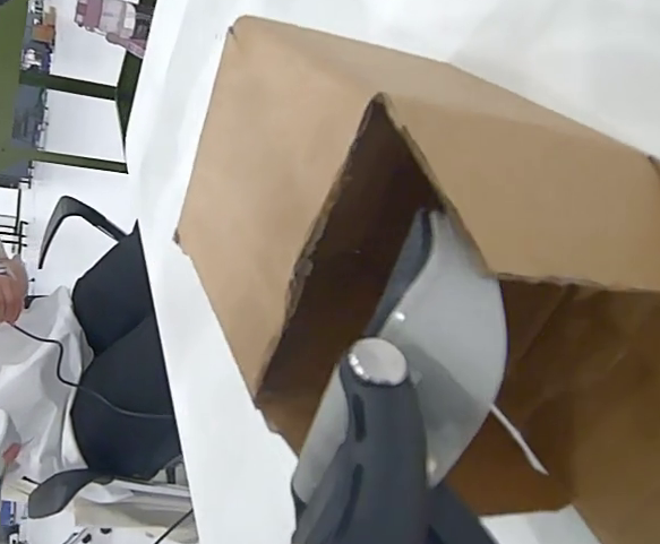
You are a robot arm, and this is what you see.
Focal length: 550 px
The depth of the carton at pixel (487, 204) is 99 millimeters.
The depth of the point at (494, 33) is 180 millimeters.
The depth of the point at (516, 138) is 115 millimeters.
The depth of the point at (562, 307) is 162 millimeters.
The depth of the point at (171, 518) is 946 millimeters.
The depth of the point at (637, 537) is 144 millimeters.
